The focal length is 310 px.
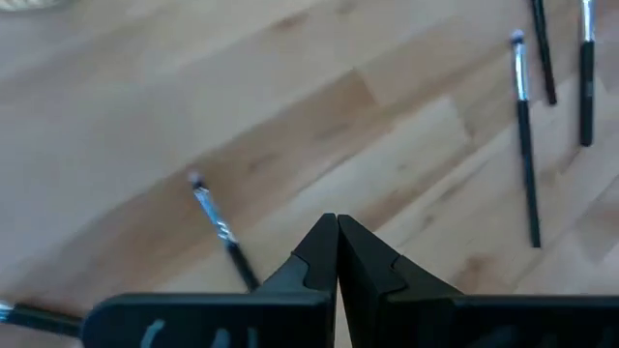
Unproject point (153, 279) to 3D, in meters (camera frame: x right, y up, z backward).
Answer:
(-0.077, -0.050, -0.150)

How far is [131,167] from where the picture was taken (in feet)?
0.492

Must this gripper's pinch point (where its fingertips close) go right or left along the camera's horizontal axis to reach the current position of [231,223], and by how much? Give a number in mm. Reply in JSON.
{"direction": "left", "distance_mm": 52}

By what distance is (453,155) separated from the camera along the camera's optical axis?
0.205 meters

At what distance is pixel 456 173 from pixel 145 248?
0.188 m

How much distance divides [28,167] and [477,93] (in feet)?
0.842

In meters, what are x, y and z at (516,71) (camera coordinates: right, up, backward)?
(0.148, 0.077, -0.224)

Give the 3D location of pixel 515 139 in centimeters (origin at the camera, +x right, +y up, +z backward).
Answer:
(14.6, 2.7, -22.2)

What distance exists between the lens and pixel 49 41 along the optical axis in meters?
0.142

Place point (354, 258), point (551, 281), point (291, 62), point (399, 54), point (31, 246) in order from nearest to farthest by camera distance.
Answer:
point (354, 258), point (31, 246), point (291, 62), point (399, 54), point (551, 281)

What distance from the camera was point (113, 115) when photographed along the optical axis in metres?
0.149

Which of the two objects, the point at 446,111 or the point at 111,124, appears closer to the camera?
the point at 111,124

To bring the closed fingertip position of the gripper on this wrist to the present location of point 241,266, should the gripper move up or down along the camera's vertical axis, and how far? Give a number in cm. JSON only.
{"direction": "down", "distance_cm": 2.7}

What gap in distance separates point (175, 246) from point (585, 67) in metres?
0.320

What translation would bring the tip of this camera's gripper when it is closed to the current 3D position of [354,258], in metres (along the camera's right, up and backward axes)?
(0.001, -0.001, 0.031)

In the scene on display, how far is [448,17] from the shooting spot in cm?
20.9

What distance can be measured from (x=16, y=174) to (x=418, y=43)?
0.740 feet

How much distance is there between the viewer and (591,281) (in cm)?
23.8

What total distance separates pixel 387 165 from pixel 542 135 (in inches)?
5.21

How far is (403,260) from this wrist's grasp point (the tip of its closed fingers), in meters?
0.039

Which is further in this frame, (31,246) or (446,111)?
(446,111)

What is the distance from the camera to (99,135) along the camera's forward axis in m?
0.147

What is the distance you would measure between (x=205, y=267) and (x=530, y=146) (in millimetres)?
230

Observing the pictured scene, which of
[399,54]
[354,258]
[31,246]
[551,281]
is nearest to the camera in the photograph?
[354,258]

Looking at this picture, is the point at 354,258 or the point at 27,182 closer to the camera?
the point at 354,258

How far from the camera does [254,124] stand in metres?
0.168

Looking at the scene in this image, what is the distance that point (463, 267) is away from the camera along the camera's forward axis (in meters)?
0.204
